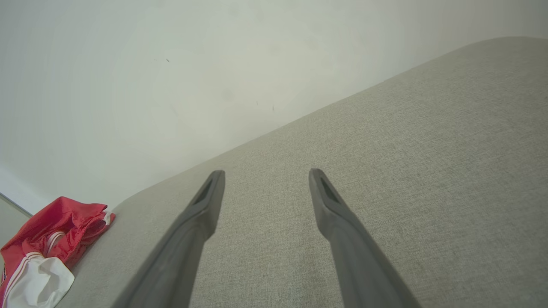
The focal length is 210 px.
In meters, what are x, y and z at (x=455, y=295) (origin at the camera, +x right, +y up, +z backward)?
(0.114, -0.079, -0.126)

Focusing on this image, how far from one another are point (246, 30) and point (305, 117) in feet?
0.900

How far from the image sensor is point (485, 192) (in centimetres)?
15.7

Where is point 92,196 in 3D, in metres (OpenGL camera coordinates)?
(-0.787, -0.110, -0.872)

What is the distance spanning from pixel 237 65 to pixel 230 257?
1.603 feet

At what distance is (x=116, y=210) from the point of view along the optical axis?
56.6cm

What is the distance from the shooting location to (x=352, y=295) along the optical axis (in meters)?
0.061

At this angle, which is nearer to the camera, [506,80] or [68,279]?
[506,80]

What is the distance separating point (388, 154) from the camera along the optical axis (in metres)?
0.230

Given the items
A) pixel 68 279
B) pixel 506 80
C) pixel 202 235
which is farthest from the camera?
pixel 68 279

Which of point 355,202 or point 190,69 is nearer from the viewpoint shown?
point 355,202

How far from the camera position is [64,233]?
1.478ft

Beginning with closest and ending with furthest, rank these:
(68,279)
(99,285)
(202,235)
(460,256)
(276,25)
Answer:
(202,235), (460,256), (99,285), (68,279), (276,25)

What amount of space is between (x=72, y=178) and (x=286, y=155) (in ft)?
3.224

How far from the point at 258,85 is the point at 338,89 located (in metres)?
0.213

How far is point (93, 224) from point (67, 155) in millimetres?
513

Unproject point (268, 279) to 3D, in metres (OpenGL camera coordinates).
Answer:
(-0.007, -0.101, -0.193)

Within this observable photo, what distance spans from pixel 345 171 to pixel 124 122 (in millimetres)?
727

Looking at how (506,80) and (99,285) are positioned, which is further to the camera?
(99,285)

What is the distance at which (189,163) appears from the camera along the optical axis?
734 mm

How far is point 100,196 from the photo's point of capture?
868 mm

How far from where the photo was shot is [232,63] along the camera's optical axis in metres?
0.542

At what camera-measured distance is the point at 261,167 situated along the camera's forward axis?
338 mm
